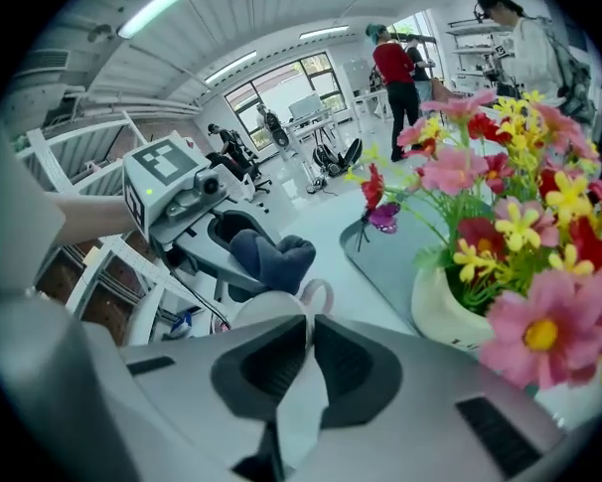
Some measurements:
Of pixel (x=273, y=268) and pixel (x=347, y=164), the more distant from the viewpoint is pixel (x=347, y=164).
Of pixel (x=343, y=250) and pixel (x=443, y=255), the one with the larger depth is pixel (x=343, y=250).
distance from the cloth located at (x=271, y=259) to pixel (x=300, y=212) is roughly 1507 mm
